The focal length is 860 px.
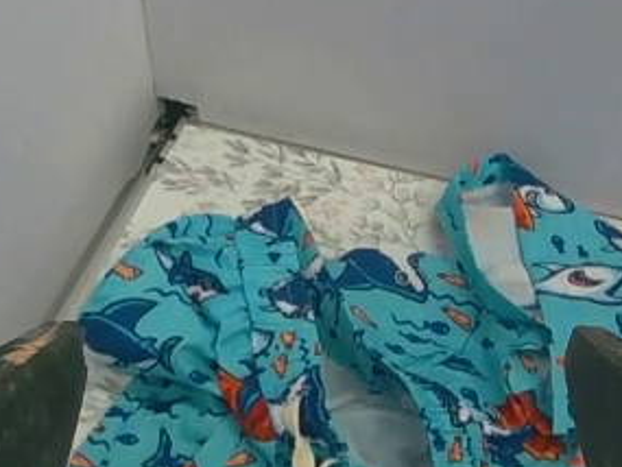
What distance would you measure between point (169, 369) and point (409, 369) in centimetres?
14.5

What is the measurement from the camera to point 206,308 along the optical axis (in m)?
0.523

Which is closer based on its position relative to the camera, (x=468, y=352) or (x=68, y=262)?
(x=468, y=352)

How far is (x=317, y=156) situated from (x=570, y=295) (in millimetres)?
245

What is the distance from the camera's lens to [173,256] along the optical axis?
21.30 inches

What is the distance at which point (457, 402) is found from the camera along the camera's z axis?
0.485m

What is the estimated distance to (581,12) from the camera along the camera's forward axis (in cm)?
57.4

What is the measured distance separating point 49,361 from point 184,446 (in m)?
0.402

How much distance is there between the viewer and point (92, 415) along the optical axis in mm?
535

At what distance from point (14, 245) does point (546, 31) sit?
1.270ft

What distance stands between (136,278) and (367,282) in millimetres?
154

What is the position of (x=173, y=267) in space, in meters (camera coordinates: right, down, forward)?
(-0.084, 0.021, 0.528)

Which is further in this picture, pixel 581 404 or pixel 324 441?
pixel 324 441

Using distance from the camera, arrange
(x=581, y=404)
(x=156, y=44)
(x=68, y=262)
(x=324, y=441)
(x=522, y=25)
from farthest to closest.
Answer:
(x=156, y=44) → (x=68, y=262) → (x=522, y=25) → (x=324, y=441) → (x=581, y=404)

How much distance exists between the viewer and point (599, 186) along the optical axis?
0.669 m

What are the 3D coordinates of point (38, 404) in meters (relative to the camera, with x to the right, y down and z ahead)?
(-0.041, 0.026, 0.129)

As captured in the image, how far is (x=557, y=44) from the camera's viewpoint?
0.594m

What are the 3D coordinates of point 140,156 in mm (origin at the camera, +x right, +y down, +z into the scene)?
(-146, -67, 742)

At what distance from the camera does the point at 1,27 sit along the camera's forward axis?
48.9 cm

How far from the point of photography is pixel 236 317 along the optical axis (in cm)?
52.2

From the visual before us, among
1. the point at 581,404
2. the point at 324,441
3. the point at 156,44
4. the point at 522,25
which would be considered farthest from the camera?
the point at 156,44

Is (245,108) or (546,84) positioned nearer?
(546,84)

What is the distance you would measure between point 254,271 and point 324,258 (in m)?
0.052
